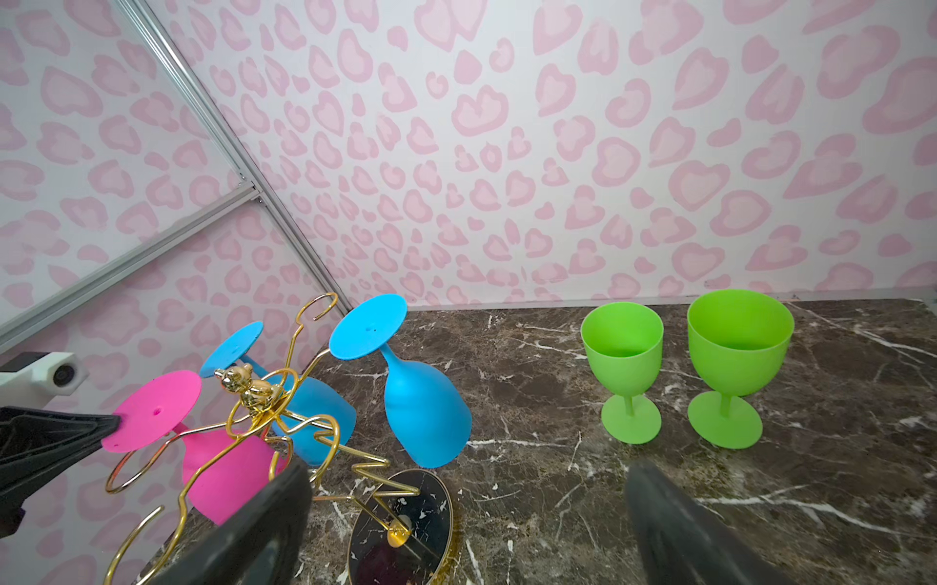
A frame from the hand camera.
Which side edge of the image is the green cup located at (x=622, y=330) close to, left or right?
[a] left [b] right
Answer: [b] right
If the photo were rotated 180 degrees, which side would the green cup end up on, left or right?
[a] right [b] left
Answer: [b] left
